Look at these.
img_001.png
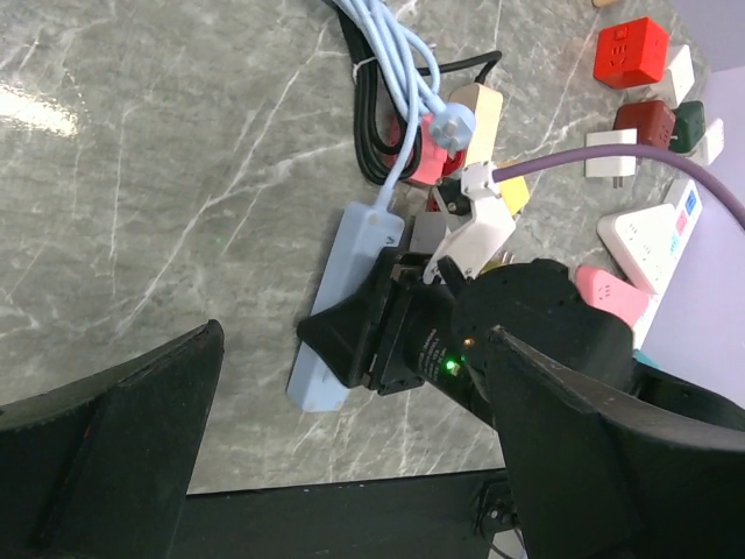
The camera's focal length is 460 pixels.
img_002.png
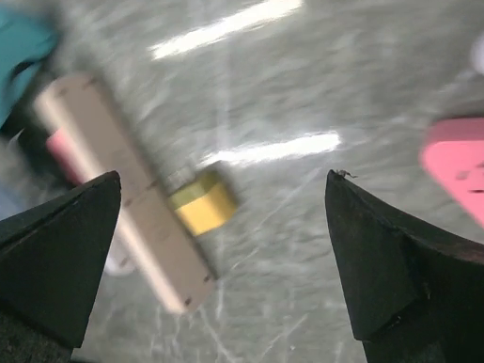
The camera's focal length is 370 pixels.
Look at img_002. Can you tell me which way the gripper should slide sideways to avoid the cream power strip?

right

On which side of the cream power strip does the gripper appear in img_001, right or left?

left

